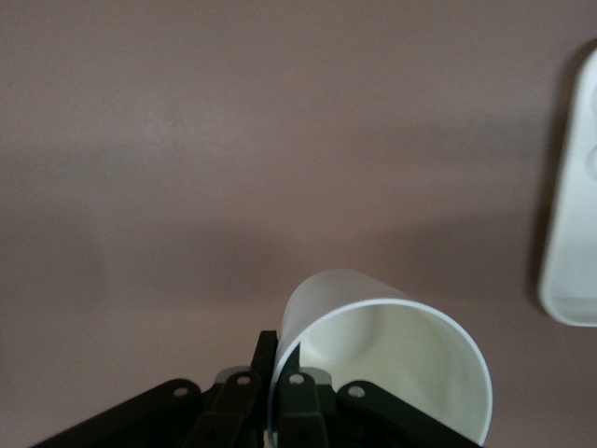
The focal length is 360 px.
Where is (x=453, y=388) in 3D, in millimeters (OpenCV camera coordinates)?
(63, 66, 149)

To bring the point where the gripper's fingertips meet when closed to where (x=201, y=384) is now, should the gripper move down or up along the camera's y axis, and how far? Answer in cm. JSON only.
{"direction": "down", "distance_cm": 9.2}

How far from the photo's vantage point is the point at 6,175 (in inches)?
12.61

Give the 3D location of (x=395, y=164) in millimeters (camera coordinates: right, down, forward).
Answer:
(75, -50, 288)

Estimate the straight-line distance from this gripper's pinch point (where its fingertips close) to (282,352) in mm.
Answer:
37

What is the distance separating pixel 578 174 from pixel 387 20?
7.32 inches

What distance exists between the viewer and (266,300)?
0.327 m

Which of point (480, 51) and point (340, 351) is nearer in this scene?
point (340, 351)

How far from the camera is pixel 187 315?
1.108 ft

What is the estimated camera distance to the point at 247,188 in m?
0.303

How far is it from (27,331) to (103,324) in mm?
83

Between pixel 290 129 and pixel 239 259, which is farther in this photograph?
pixel 239 259

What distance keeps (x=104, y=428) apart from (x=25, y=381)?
15.08 inches

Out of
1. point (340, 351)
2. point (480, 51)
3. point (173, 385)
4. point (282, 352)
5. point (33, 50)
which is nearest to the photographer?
point (173, 385)

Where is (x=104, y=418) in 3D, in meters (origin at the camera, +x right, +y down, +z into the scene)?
(-0.054, 0.052, 0.097)

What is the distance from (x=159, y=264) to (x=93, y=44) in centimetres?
18.8

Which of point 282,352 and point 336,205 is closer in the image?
point 282,352

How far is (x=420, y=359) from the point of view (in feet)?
0.567

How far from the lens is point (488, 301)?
0.308 metres

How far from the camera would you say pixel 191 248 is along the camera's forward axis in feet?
1.053

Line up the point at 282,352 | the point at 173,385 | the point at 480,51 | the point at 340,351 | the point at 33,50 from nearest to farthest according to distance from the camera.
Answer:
1. the point at 173,385
2. the point at 282,352
3. the point at 340,351
4. the point at 480,51
5. the point at 33,50

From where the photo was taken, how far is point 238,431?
0.087 m

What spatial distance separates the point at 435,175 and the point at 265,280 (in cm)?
16.8

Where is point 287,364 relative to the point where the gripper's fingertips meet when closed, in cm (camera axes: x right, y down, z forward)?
(0.5, -1.3, -3.4)

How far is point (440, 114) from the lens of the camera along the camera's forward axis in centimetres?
27.6

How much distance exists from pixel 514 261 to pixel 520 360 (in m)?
0.094

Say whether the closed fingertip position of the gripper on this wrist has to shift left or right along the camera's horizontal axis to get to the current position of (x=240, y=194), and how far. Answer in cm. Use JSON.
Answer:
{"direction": "left", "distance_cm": 4.1}
